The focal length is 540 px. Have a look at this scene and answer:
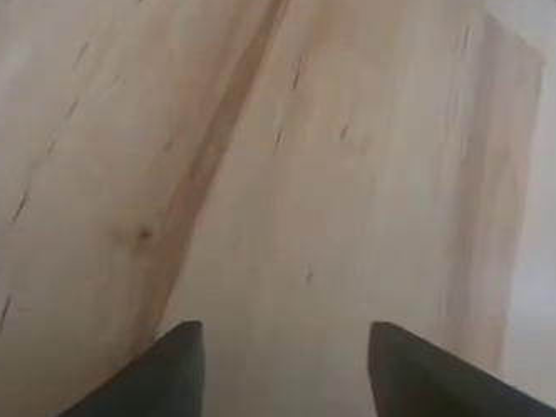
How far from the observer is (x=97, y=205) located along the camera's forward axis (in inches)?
3.90

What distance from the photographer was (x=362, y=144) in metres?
0.137

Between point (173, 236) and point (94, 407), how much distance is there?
4.3 centimetres

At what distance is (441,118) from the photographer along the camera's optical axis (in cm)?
15.5

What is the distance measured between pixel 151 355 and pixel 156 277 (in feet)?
0.062

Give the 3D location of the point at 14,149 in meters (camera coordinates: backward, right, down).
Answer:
(-0.095, -0.047, -0.010)

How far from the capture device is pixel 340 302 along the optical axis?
0.120 meters

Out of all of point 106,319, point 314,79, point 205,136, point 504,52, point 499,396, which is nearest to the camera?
point 499,396

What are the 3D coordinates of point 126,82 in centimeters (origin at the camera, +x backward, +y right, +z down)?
(-11.0, -3.1, -2.5)

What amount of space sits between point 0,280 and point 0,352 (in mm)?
12

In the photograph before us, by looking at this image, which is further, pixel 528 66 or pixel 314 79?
pixel 528 66

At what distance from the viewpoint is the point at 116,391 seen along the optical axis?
7.1cm

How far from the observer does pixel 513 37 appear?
181 millimetres

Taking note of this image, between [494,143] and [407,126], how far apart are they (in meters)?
0.033

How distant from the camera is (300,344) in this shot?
11.2 cm

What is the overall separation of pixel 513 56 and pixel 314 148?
0.088 metres

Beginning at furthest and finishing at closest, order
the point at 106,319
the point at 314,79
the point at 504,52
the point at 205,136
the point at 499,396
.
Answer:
1. the point at 504,52
2. the point at 314,79
3. the point at 205,136
4. the point at 106,319
5. the point at 499,396

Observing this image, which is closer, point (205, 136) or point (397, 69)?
point (205, 136)

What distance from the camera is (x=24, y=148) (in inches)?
3.76

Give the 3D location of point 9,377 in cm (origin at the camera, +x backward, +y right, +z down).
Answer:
(-8.4, -4.4, 2.7)

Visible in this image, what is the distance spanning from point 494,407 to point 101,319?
64 mm

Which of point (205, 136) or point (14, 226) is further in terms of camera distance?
point (205, 136)

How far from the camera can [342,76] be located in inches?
5.53
